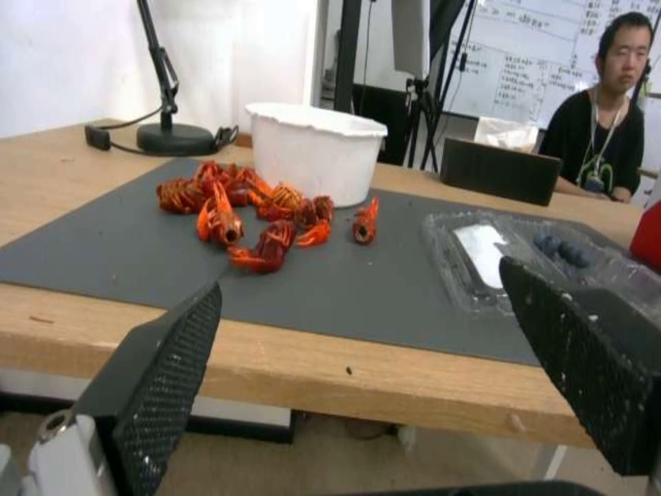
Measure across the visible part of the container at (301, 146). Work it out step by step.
Real span ≈ 18.5 cm
Opposite edges: (251, 130), (373, 169)
Apparent span = √((373 - 251)² + (169 - 130)²) = 128 px
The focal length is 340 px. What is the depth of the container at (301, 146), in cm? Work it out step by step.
Depth = focal length · real span / apparent span = 340 · 18.5 / 128 = 49.1 cm
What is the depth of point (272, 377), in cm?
22.7
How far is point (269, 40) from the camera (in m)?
0.73
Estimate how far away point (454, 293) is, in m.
0.34
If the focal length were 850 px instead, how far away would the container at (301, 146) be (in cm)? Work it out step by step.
Depth = focal length · real span / apparent span = 850 · 18.5 / 128 = 122.9 cm
